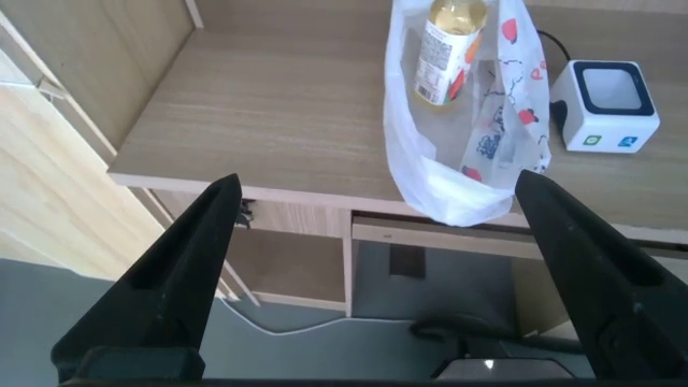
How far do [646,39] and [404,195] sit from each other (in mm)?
578

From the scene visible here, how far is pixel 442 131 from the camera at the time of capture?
0.478 metres

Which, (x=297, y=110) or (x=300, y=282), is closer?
(x=297, y=110)

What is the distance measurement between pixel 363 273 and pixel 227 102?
72.7cm

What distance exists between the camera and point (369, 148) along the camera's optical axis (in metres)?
0.466

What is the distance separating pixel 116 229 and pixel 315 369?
0.602 metres

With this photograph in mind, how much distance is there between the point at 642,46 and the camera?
59.9cm

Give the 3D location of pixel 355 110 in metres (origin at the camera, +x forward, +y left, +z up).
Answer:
(0.505, -0.016, 0.129)

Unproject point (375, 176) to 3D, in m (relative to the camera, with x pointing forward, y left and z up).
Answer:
(0.441, -0.039, 0.030)

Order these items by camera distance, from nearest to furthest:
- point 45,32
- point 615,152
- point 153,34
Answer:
point 45,32
point 615,152
point 153,34

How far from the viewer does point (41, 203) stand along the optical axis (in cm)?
62.8

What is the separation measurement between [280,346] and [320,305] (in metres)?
0.157

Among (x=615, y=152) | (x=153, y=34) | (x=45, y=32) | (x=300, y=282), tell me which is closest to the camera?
(x=45, y=32)

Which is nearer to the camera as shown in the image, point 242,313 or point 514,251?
point 514,251

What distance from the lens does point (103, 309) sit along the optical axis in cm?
7.6

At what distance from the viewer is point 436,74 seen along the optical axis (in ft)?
1.489

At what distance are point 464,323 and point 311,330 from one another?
17.24 inches

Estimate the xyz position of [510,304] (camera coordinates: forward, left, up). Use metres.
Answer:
(1.040, -0.487, -0.303)

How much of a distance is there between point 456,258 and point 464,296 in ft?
0.405

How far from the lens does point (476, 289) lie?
1.066 meters

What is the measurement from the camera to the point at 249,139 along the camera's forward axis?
47.4 centimetres

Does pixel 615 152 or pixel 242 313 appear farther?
pixel 242 313

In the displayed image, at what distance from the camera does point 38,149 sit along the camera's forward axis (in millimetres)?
479
